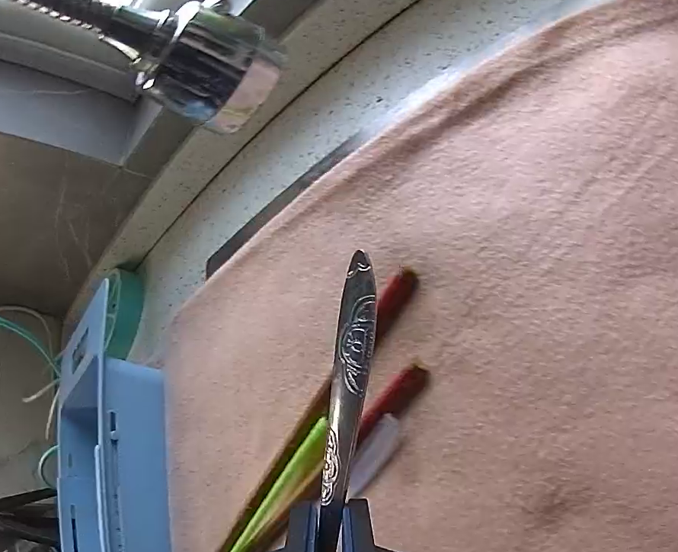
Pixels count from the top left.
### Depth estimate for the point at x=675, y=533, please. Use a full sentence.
The point at x=675, y=533 is at a depth of 0.088 meters.

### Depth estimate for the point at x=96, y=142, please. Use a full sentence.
The point at x=96, y=142 is at a depth of 0.423 meters.

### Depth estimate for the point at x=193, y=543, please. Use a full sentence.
The point at x=193, y=543 is at a depth of 0.248 meters.

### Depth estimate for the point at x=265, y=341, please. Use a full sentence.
The point at x=265, y=341 is at a depth of 0.246 meters.

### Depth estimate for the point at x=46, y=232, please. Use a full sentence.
The point at x=46, y=232 is at a depth of 0.483 meters.

